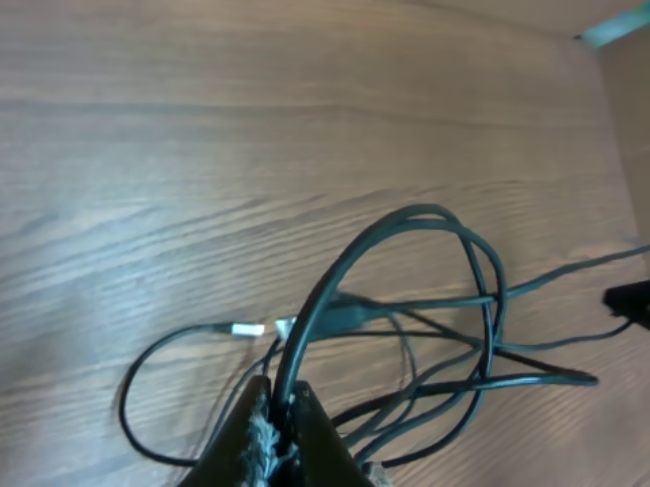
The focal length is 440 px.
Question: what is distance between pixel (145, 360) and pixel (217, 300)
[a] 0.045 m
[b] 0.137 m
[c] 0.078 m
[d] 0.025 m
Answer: c

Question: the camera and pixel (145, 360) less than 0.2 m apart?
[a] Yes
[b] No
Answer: b

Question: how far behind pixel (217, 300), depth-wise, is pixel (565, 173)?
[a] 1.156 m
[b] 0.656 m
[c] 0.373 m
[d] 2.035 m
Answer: c

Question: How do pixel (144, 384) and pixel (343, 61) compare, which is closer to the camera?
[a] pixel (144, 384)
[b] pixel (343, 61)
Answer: a

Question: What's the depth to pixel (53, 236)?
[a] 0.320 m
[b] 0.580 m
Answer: a

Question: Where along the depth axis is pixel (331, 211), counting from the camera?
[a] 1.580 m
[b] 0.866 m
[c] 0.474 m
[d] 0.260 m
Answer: c

